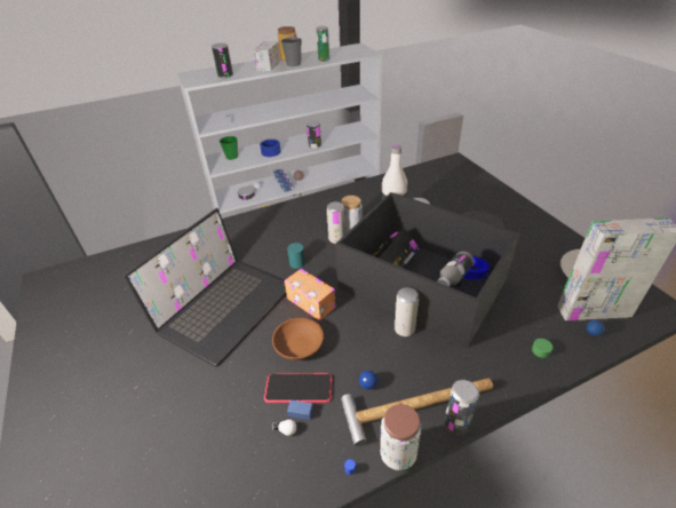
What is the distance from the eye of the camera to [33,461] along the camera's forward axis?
0.93 m

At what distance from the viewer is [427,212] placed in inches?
51.49

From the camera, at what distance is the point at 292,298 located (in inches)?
48.80

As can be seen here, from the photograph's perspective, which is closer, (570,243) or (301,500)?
(301,500)

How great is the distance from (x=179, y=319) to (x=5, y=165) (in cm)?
73.1

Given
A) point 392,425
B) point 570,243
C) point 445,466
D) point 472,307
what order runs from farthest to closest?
point 445,466 > point 570,243 > point 472,307 > point 392,425

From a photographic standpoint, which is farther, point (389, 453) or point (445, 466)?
point (445, 466)

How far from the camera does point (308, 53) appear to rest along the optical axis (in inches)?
81.02

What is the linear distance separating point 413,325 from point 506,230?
369 mm

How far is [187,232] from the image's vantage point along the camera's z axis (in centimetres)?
118.6

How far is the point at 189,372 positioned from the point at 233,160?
1.28 metres

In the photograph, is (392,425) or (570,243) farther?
(570,243)

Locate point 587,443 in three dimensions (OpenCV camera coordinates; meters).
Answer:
(0.929, 0.706, 1.611)

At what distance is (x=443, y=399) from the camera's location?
3.207 ft

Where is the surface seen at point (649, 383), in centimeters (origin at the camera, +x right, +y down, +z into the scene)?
(128.6, 53.7, 178.6)

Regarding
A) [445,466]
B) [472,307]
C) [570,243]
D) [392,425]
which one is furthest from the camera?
[445,466]

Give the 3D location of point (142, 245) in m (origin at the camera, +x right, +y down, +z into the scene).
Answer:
(-0.657, -0.028, 1.480)

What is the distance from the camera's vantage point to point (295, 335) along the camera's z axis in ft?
3.78

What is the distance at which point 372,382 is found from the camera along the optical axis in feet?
3.28

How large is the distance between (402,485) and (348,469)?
2.606 feet

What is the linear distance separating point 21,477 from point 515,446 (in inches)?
59.51

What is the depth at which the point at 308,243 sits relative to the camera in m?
1.45

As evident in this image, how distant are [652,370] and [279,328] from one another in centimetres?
166.9
